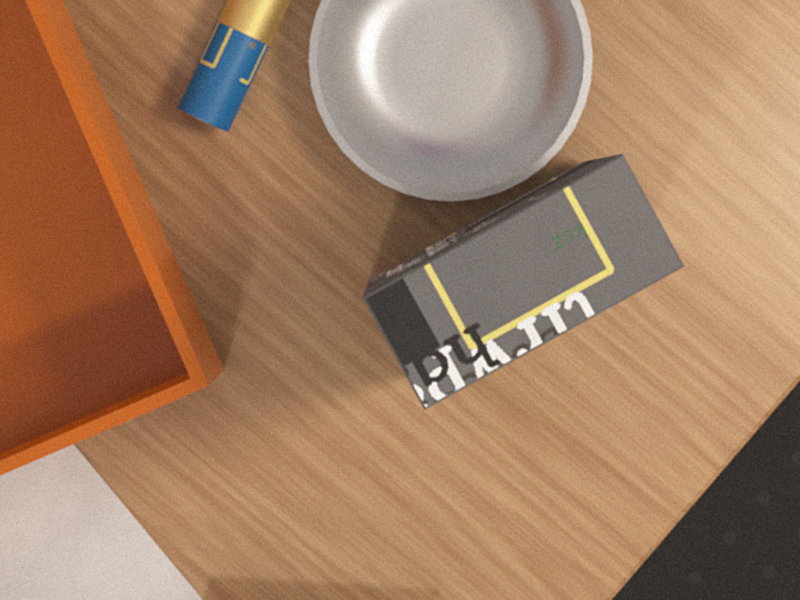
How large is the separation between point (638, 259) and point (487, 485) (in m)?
0.19

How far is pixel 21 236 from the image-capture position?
907 millimetres

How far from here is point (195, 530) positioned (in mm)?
916

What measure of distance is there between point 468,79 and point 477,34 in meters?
0.02

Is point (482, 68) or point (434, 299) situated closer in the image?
point (434, 299)

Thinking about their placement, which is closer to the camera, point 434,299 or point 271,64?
point 434,299

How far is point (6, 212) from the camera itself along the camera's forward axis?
0.91m

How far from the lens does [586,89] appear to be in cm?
88.8

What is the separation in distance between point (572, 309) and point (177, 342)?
0.16 m

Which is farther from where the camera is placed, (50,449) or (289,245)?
(289,245)

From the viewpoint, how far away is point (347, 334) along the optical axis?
0.91 metres

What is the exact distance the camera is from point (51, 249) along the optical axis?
0.91m

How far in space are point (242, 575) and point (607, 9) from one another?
0.25 metres

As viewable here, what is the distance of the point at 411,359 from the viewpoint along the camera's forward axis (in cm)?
75.1

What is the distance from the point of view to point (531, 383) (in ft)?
3.00

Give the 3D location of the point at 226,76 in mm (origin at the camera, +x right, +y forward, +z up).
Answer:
(-64, 888, 82)

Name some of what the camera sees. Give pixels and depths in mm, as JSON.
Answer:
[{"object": "box", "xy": [520, 277], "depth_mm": 749}]

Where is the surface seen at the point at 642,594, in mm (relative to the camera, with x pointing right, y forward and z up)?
(172, 1718, -209)
